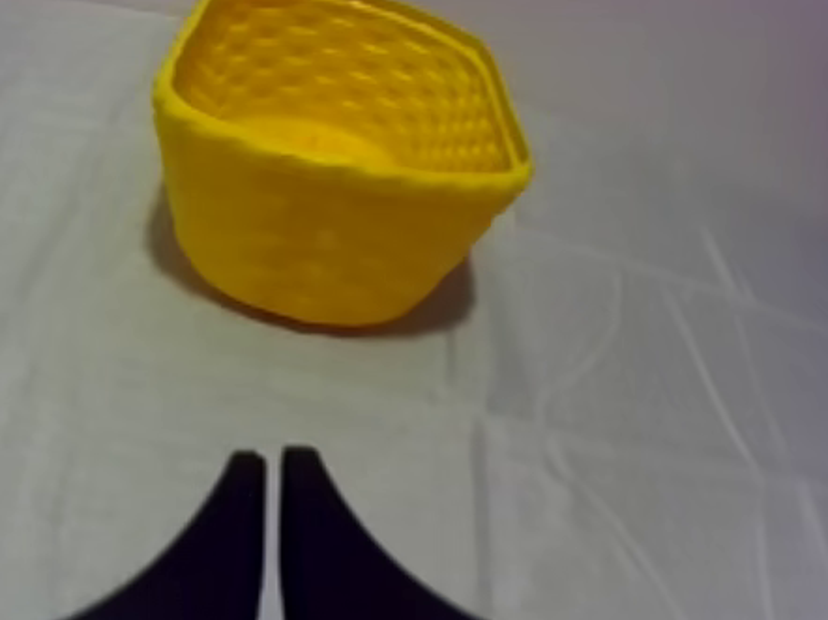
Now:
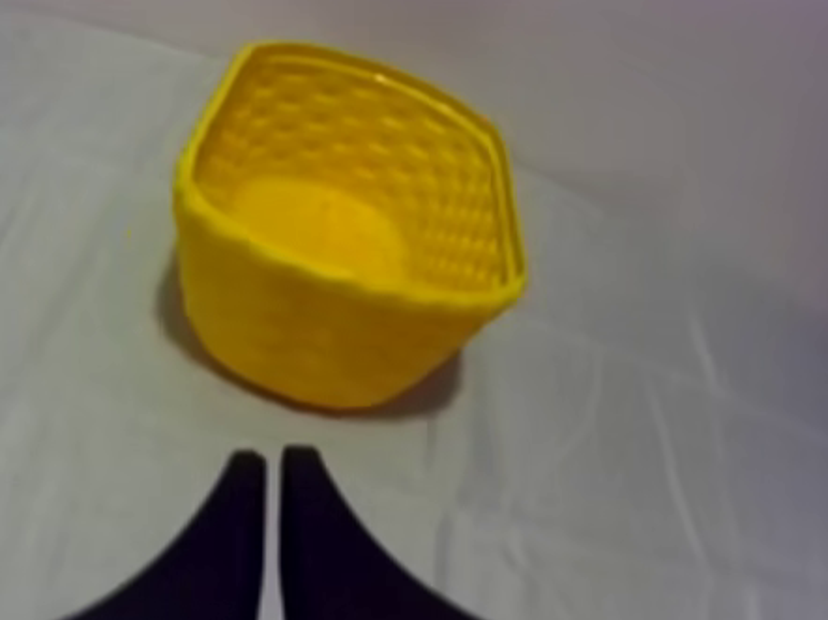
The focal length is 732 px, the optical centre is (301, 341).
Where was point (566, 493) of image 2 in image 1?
[599, 400]
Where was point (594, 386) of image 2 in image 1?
[612, 296]
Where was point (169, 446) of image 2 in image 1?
[171, 377]
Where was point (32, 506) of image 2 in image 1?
[26, 450]
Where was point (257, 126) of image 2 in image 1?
[235, 63]
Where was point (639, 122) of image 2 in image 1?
[621, 42]
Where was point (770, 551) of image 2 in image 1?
[815, 451]
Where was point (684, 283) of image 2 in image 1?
[686, 199]
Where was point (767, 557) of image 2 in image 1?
[812, 457]
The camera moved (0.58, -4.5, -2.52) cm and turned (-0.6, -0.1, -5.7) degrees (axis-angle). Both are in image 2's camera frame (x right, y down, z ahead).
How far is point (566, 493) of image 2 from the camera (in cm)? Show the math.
Match in image 1: (599, 400)
Lens distortion: too large to triangulate
Depth ≈ 40.6 cm
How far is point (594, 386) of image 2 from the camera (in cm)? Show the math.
Match in image 1: (612, 296)
Lens distortion: too large to triangulate
Depth ≈ 47.4 cm
